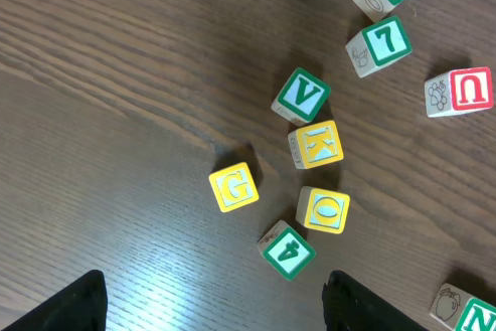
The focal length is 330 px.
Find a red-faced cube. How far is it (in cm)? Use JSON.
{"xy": [459, 94], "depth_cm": 23.6}
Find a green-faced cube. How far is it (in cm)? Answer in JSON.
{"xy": [301, 99], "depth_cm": 23.8}
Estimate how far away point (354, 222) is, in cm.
26.9
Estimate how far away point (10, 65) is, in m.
0.273
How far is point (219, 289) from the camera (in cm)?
27.3
